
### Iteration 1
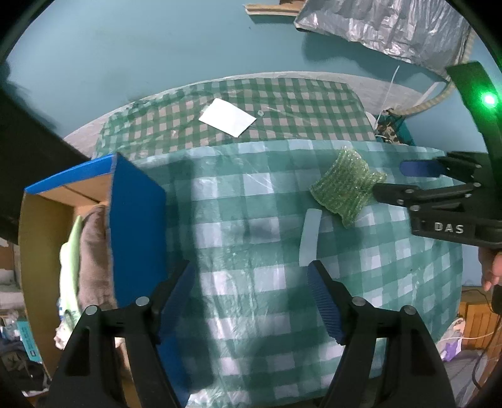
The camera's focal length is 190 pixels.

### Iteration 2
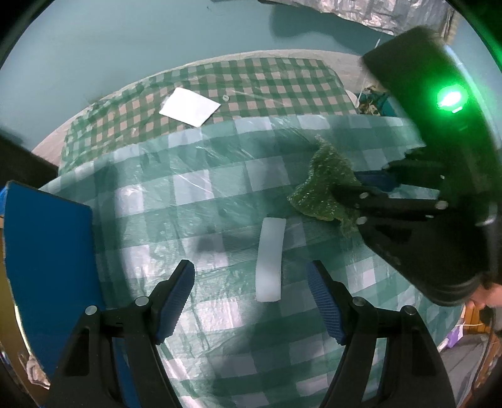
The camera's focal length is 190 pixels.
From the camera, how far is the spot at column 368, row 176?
13.7 cm.
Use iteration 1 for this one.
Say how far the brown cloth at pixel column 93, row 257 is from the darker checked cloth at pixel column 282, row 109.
72.6 cm.
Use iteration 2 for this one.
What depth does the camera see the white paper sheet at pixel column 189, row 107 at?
52.9 cm.
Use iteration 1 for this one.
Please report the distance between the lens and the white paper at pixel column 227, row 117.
63.0 cm.
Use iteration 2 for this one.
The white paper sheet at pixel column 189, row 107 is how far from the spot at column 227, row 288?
57.4 cm.
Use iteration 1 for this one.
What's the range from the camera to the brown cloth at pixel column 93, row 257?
14.2 cm.
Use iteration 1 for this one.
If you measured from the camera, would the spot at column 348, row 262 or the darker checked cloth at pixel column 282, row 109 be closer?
The spot at column 348, row 262.
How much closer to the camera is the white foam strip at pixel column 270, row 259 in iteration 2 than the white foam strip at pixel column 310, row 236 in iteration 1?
6.7 cm.
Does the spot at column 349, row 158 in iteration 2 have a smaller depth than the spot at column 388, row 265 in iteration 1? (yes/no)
Yes.
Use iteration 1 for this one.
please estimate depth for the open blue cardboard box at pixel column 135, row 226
15.4 cm.
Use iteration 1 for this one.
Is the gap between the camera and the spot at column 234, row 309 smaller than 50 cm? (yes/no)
Yes.
